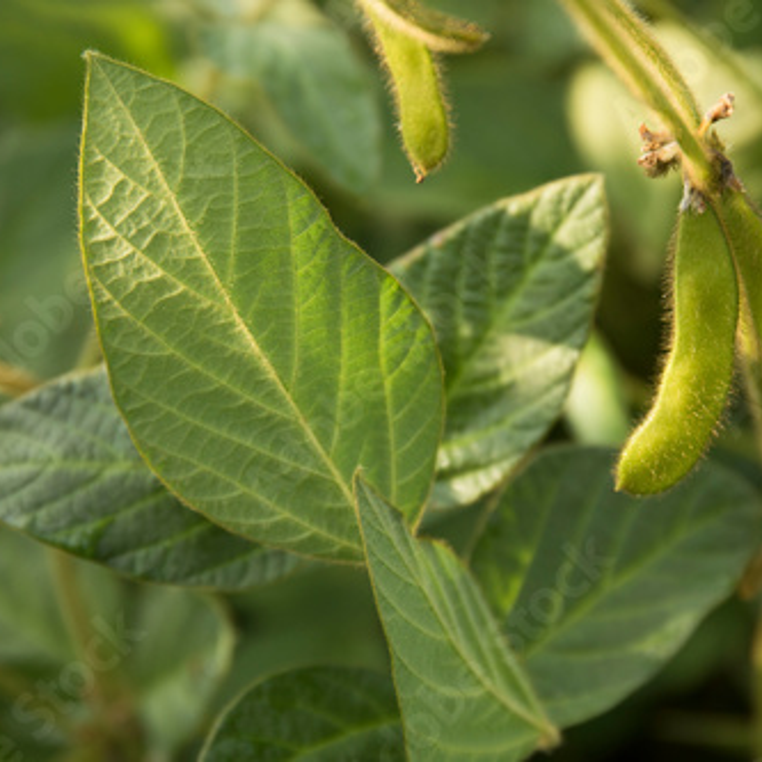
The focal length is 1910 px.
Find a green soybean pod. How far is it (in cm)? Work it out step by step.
Location: (687, 360)
Edges: (660, 490), (715, 216)
Apparent size = √((715 − 660)² + (490 − 216)²) = 279 px
Physical size ≈ 4.1 cm
Depth = focal length × physical size ÷ apparent size = 1910 × 4.1 ÷ 279 = 28.1 cm
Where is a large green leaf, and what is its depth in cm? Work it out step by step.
Location: (245, 326)
Edges: (90, 56), (360, 554)
Apparent size = √((360 − 90)² + (554 − 56)²) = 566 px
Physical size ≈ 8.8 cm
Depth = focal length × physical size ÷ apparent size = 1910 × 8.8 ÷ 566 = 29.7 cm
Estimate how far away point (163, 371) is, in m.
0.295
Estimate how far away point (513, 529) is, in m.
0.350
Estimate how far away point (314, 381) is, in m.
0.303
